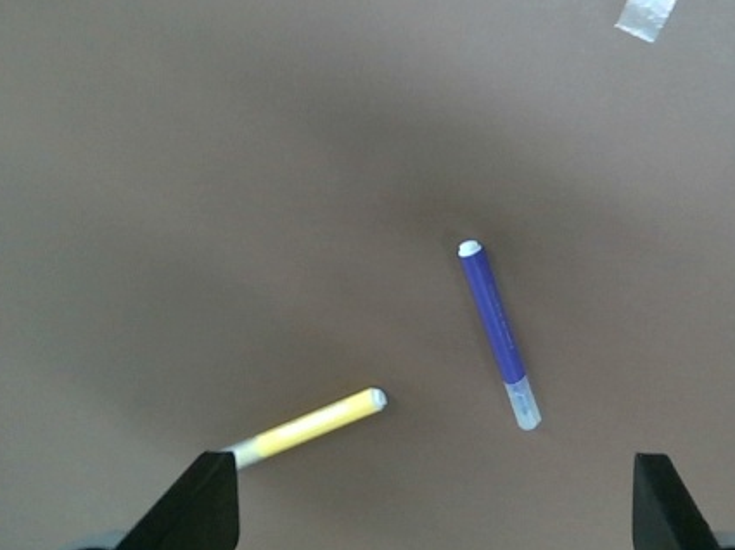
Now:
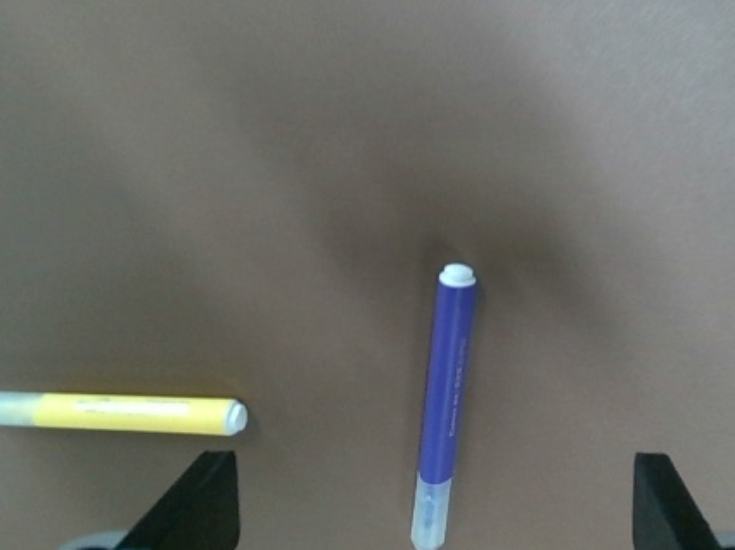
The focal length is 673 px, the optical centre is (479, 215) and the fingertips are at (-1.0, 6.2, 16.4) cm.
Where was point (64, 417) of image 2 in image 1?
[276, 444]
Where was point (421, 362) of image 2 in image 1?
[473, 312]
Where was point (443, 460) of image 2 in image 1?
[514, 365]
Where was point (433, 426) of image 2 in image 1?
[497, 346]
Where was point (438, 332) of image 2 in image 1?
[473, 287]
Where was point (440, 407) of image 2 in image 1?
[496, 333]
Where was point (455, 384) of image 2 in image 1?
[499, 315]
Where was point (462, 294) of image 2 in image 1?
[476, 258]
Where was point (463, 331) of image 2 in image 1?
[488, 280]
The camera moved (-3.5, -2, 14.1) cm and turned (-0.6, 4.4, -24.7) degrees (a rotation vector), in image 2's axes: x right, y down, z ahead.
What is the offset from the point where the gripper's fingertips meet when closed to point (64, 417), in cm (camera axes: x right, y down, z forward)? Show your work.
In image 1: (276, 444)
Lens distortion: small
Without the rotation = (276, 444) rotated by (0.6, -4.4, 24.7) degrees = (141, 324)
Parallax in y = 324 − 417 = -93 px
Pixels from centre = 324 − 215 = 109 px
Depth = (focal length × move down − pixels from centre × move ahead) / parallax = (673 × (-2) − 109 × 14.1) / (-93) = (-1346 − 1536.9) / (-93) = -2882.9 / (-93) = 31.0 cm
Right of the camera ≈ -19.3 cm
Down from the camera ≈ 9.5 cm
From the fingertips = (right, down, depth) − fingertips = (-19.3, 9.5, 31.0) − (-1.0, 6.2, 16.4) = (-18.3, 3.3, 14.6) cm
Between the fingers? no
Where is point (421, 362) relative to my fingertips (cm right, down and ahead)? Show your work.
In image 1: (473, 312)
Lens distortion: small
Without the rotation = (473, 312) rotated by (0.6, -4.4, 24.7) degrees = (384, 283)
Parallax in y = 283 − 362 = -79 px
Pixels from centre = 283 − 215 = 68 px
Depth = (focal length × move down − pixels from centre × move ahead) / parallax = (673 × (-2) − 68 × 14.1) / (-79) = (-1346 − 958.8) / (-79) = -2304.8 / (-79) = 29.2 cm
Right of the camera = (x − centre x) × depth / focal length = (421 − 479) × 29.2 / 673 = -2.5 cm
Down from the camera = (y − centre y) × depth / focal length = (362 − 215) × 29.2 / 673 = 6.4 cm
From the fingertips = (right, down, depth) − fingertips = (-2.5, 6.4, 29.2) − (-1.0, 6.2, 16.4) = (-1.5, 0.2, 12.8) cm
Between the fingers? no
